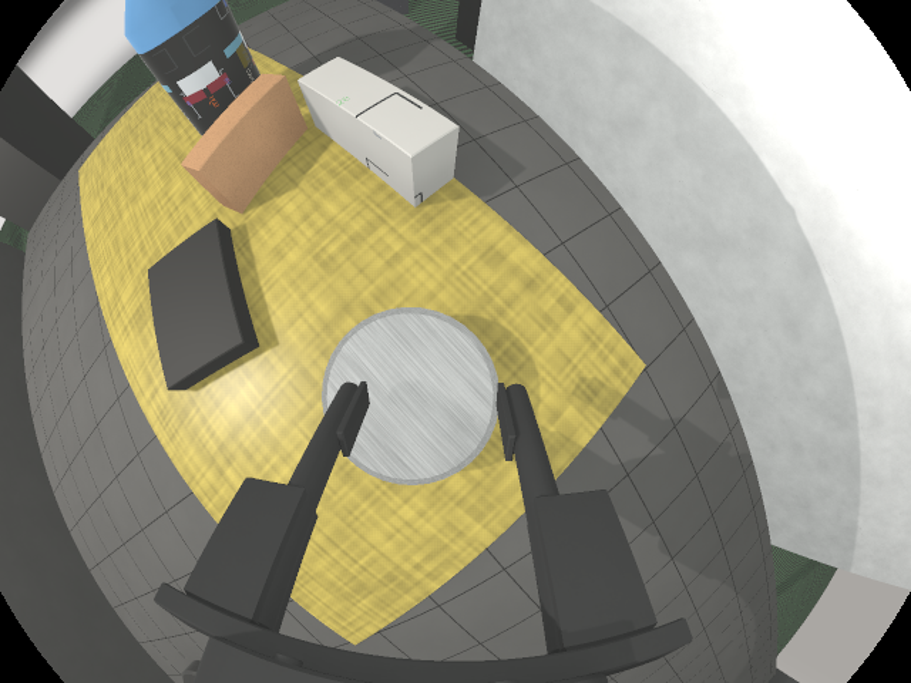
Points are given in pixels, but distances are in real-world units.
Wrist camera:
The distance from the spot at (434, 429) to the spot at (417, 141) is 5.6 inches.
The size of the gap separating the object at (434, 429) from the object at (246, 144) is 5.3 inches.
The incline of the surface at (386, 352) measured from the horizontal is 0°.
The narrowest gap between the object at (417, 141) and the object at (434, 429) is 2.9 inches.
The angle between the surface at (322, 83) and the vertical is 89°.
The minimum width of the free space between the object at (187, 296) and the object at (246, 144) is 0.5 inches.
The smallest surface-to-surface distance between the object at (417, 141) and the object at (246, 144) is 0.3 inches.
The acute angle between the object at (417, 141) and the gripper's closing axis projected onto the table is 44°.
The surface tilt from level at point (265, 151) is 90°.
